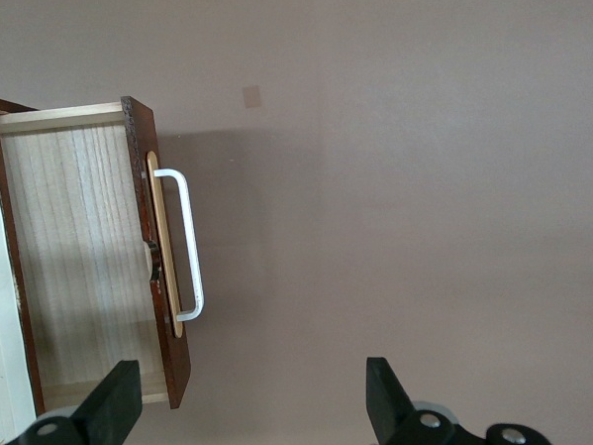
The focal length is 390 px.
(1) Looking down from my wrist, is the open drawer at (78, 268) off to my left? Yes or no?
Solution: yes
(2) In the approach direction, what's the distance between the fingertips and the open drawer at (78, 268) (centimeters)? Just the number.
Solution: 26.7
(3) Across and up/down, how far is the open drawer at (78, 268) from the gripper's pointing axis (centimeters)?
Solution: left by 21.3, down by 4.3
